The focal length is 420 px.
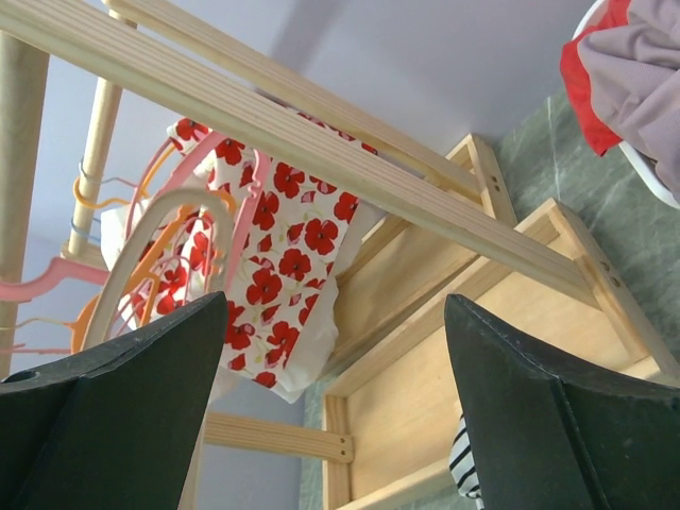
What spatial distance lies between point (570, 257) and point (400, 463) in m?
0.407

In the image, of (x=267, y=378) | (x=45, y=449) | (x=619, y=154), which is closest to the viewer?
(x=45, y=449)

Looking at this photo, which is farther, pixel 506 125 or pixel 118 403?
pixel 506 125

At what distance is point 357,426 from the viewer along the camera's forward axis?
77.6 centimetres

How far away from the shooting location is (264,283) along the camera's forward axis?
68.2 centimetres

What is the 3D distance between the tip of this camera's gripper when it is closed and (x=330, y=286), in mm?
786

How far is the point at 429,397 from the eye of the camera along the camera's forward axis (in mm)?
639

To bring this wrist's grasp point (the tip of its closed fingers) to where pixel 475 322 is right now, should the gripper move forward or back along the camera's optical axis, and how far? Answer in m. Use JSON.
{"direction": "back", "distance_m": 0.035}

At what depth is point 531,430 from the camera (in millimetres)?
78

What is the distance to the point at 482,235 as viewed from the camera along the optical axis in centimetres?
36.2

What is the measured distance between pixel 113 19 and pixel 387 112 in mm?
499

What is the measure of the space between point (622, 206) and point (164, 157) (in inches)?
25.53

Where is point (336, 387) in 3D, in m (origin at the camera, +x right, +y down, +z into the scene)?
(-0.023, 0.263, 0.817)

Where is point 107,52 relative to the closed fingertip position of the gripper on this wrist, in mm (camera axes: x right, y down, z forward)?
(-130, -132, 84)

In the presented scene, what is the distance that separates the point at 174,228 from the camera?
515 mm

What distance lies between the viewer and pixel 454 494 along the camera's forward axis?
545 millimetres

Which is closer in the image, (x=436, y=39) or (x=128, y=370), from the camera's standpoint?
(x=128, y=370)

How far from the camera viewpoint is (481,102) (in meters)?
0.669

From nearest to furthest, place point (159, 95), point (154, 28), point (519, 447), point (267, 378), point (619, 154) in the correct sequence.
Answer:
point (519, 447), point (159, 95), point (154, 28), point (619, 154), point (267, 378)

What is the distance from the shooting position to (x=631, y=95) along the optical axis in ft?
1.188

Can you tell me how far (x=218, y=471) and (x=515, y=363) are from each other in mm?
942

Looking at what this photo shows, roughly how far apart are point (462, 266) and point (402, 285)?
0.692 ft

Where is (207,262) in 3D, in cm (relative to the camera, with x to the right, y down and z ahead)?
(-20.5, 1.5, 60.8)

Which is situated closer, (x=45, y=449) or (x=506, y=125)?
(x=45, y=449)

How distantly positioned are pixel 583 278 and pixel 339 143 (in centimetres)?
29.9

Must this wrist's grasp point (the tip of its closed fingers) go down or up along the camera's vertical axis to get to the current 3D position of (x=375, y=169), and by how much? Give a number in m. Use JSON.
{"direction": "up", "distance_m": 0.083}

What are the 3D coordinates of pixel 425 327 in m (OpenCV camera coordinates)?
(0.125, 0.120, 0.672)
